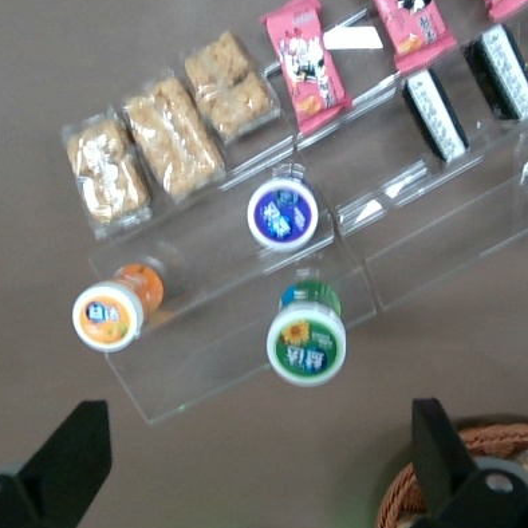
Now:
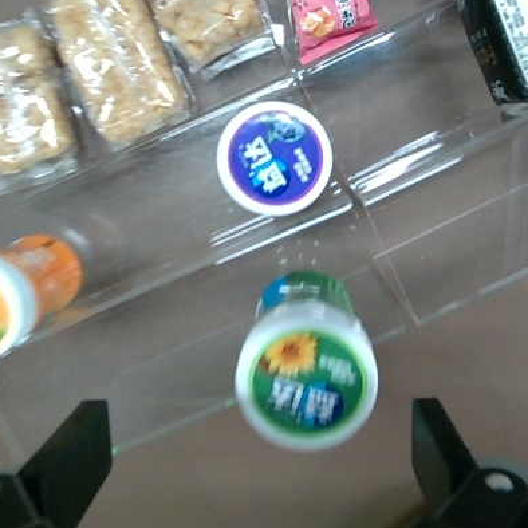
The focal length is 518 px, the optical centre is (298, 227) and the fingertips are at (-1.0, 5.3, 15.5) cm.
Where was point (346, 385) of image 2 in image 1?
[327, 348]
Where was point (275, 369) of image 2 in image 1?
[287, 342]
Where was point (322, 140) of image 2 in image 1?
[310, 201]
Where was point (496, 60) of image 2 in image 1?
[424, 134]
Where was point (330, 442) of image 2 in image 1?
[322, 380]
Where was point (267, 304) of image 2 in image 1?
[284, 303]
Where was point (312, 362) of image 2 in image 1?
[308, 337]
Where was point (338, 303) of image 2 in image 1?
[325, 301]
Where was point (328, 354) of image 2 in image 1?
[316, 332]
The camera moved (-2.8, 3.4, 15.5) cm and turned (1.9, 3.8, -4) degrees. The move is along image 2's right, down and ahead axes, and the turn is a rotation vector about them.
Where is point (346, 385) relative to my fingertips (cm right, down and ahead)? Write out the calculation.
In image 1: (327, 348)
Lens distortion: small
Corrected for the turn = (327, 348) rotated by (-1.9, -3.8, 4) degrees = (284, 367)
Disparity in x = 284 - 346 = -62 px
Pixels from centre = 284 - 298 = -14 px
Depth = (focal length * move right - pixels from centre * move ahead) / disparity = (518 * (-2.8) - (-14) * 15.5) / (-62) = (-1450.4 - (-217)) / (-62) = -1233.4 / (-62) = 19.9 cm
Right of the camera = (x - centre x) * depth / focal length = (346 - 298) * 19.9 / 518 = 1.8 cm
Down from the camera = (y - centre y) * depth / focal length = (385 - 227) * 19.9 / 518 = 6.1 cm
Offset = (right, down, depth) - fingertips = (1.8, 6.1, 19.9) - (-1.0, 5.3, 15.5) = (2.8, 0.8, 4.4) cm
If I closed now, would that point be between the fingertips? no
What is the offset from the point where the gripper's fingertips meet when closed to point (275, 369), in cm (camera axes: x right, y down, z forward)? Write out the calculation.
In image 1: (287, 342)
Lens distortion: small
Corrected for the turn = (287, 342) rotated by (-1.9, -3.8, 4) degrees = (244, 358)
Disparity in x = 244 - 275 = -31 px
Pixels from centre = 244 - 298 = -54 px
Depth = (focal length * move right - pixels from centre * move ahead) / disparity = (518 * (-2.8) - (-54) * 15.5) / (-31) = (-1450.4 - (-837)) / (-31) = -613.4 / (-31) = 19.8 cm
Right of the camera = (x - centre x) * depth / focal length = (275 - 298) * 19.8 / 518 = -0.9 cm
Down from the camera = (y - centre y) * depth / focal length = (369 - 227) * 19.8 / 518 = 5.4 cm
Offset = (right, down, depth) - fingertips = (-0.9, 5.4, 19.8) - (-1.0, 5.3, 15.5) = (0.1, 0.1, 4.3) cm
If I closed now, would that point be between the fingertips? no
